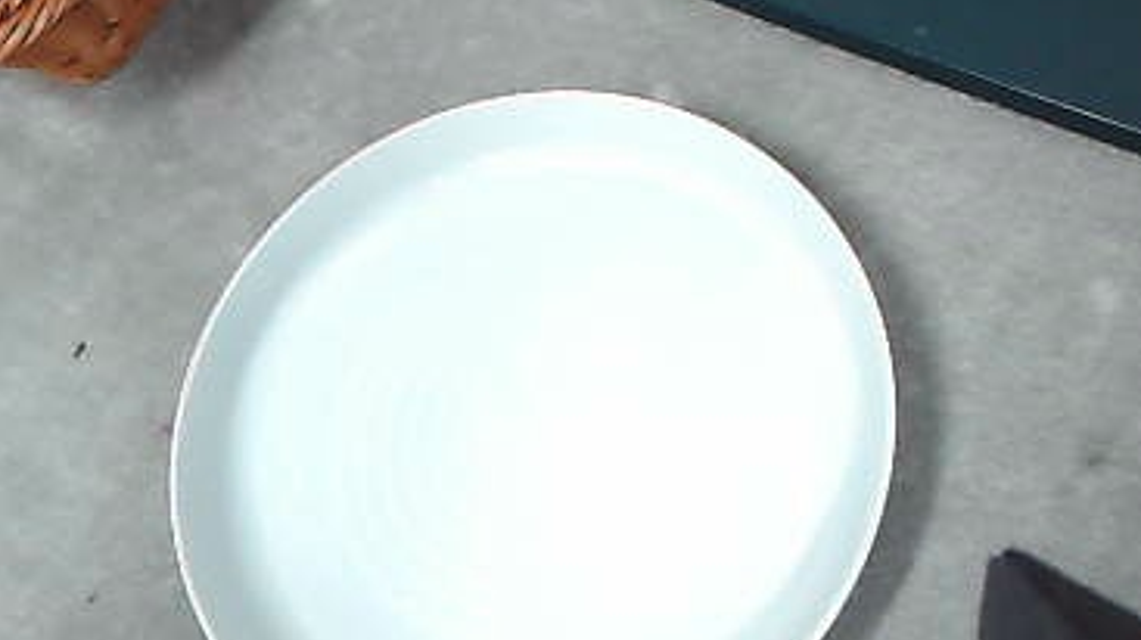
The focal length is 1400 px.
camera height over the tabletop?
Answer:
It's 13.1 inches up.
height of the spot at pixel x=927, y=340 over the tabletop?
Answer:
Its height is 0.0 inches.
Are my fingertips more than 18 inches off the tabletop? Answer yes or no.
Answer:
No
